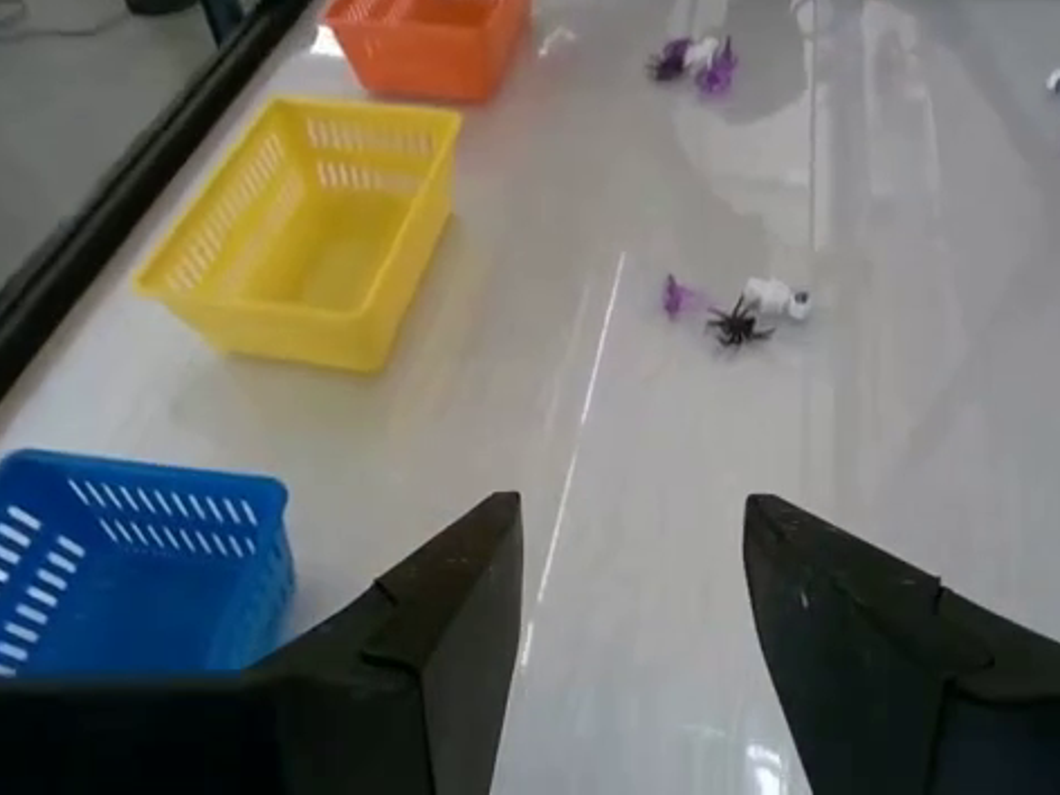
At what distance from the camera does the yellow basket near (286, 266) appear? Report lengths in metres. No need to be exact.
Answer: 0.40
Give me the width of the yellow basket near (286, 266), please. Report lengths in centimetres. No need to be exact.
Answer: 12
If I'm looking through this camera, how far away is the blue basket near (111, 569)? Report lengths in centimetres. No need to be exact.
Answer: 30
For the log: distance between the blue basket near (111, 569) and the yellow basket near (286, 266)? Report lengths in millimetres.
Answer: 180
